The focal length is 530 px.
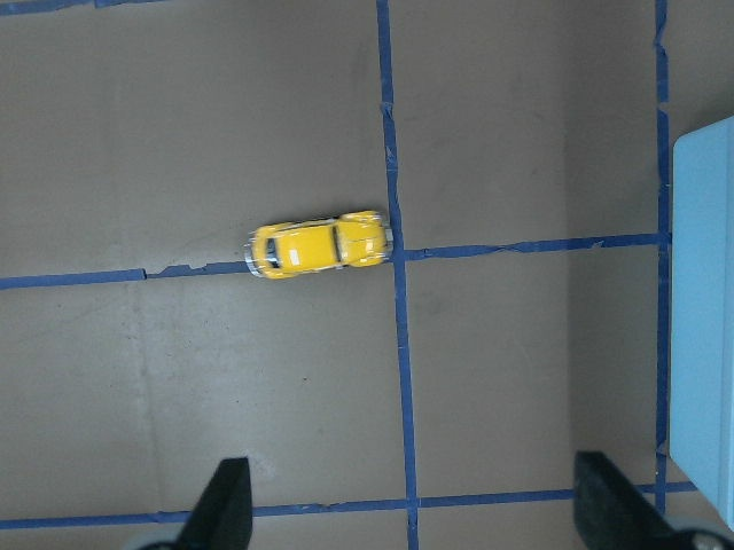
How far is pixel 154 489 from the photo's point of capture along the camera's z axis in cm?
51.8

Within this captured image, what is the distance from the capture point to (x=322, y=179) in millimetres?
476

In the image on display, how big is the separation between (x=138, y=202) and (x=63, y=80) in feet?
0.399

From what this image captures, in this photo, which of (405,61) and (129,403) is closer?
(405,61)

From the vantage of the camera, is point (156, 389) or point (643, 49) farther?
point (156, 389)

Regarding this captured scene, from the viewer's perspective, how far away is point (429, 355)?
19.53 inches

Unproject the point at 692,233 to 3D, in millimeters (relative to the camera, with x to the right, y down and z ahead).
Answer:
(272, -35, 448)

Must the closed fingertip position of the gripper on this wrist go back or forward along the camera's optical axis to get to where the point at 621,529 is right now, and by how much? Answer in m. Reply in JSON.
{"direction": "back", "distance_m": 0.043}

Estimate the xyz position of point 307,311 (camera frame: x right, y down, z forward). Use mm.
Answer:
(-57, 33, 493)

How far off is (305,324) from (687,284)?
338mm

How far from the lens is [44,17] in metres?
0.457

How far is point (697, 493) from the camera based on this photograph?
1.678 feet

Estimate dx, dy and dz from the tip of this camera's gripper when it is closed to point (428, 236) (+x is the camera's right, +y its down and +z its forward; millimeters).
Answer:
(41, -92, 321)

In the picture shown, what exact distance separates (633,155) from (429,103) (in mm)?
185

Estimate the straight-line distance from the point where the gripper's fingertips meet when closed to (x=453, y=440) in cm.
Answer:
36.7

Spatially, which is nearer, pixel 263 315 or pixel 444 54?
pixel 444 54

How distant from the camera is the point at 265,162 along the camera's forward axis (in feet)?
1.554

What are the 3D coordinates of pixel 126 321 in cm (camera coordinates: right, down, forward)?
(-22.5, 4.3, 49.5)

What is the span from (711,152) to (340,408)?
0.380 metres

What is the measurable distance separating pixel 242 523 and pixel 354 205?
1.198ft

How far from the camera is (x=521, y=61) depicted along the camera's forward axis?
0.458 meters

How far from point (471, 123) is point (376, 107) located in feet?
0.276

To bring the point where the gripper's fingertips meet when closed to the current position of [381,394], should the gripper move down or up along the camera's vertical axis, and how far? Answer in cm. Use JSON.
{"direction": "down", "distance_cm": 5.5}

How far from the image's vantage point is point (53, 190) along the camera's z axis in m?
0.478

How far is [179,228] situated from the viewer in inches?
18.99
